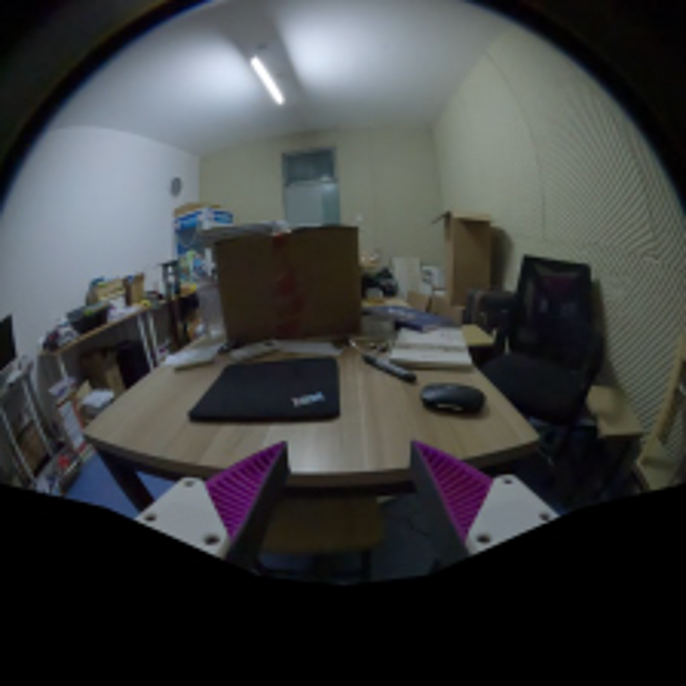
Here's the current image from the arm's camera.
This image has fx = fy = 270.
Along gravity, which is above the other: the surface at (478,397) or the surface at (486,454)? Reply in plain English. The surface at (478,397) is higher.
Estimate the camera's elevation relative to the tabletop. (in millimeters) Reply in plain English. It's 231 mm up.
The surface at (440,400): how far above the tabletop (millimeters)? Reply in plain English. Its height is 16 mm.
